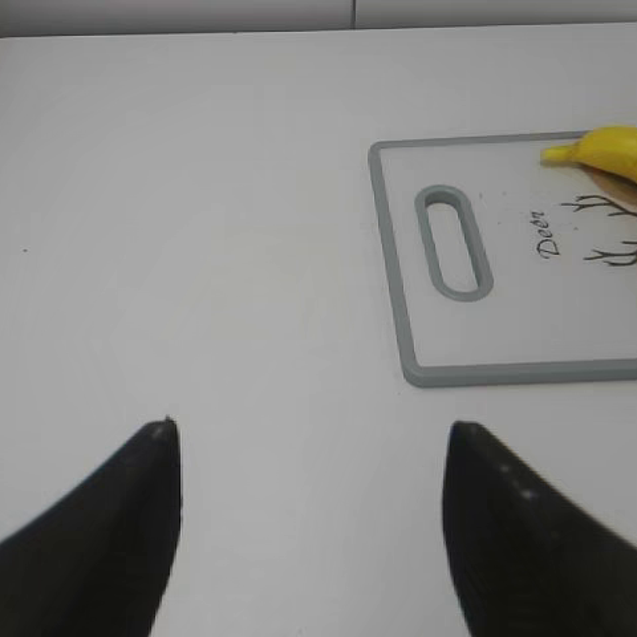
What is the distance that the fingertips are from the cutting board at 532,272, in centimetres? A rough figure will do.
35 centimetres.
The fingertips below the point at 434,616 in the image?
No.
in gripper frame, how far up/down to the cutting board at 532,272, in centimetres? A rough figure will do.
Down 6 centimetres.
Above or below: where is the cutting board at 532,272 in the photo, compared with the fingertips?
Above.
